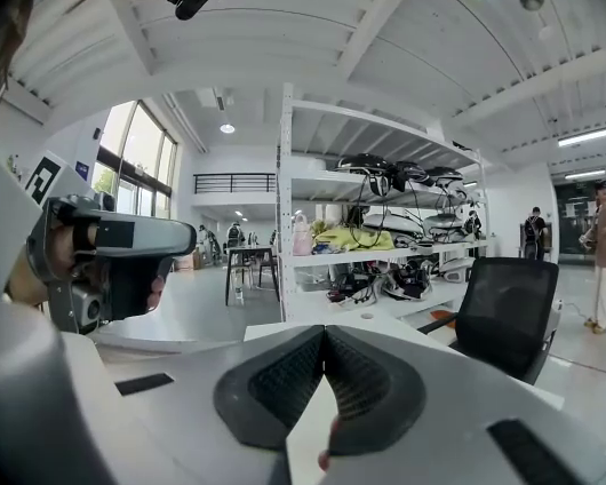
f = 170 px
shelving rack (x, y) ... x=348, y=259
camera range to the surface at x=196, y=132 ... 515 cm
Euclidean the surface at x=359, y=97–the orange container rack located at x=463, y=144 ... orange container rack not visible
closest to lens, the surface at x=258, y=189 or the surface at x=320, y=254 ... the surface at x=320, y=254
